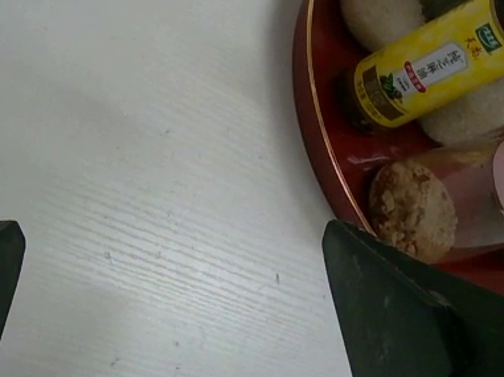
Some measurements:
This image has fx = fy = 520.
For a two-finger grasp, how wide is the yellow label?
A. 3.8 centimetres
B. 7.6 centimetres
A.

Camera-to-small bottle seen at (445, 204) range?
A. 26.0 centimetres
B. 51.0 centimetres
A.

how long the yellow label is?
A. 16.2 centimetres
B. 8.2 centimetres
B.

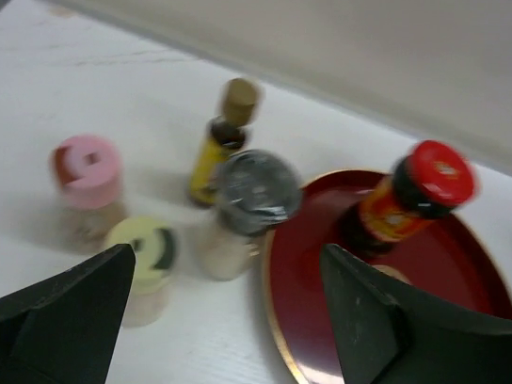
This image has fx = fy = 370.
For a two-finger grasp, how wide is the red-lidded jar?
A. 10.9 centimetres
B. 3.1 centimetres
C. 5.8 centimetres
C.

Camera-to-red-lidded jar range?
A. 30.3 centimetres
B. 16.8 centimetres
A.

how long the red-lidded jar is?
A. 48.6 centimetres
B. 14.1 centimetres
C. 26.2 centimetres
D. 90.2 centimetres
B.

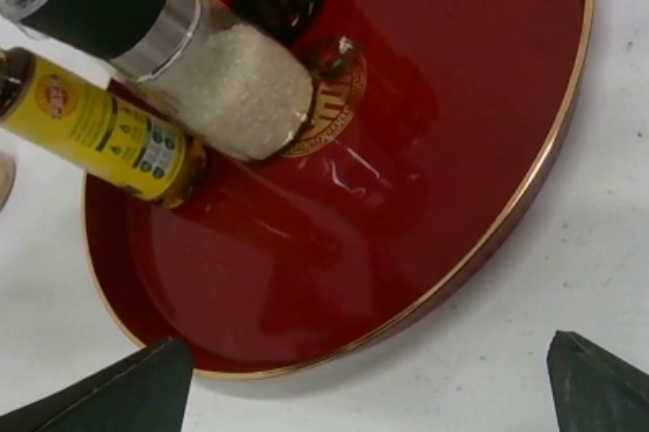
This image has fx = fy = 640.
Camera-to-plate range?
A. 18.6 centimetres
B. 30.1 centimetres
B.

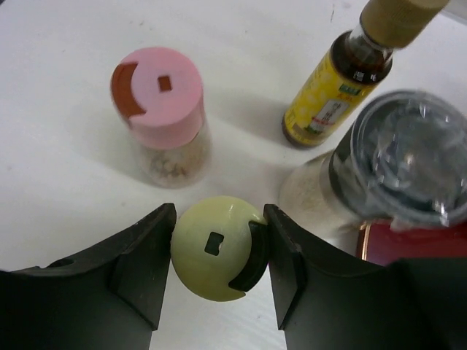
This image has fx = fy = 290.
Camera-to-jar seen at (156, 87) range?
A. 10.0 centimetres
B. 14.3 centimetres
B.

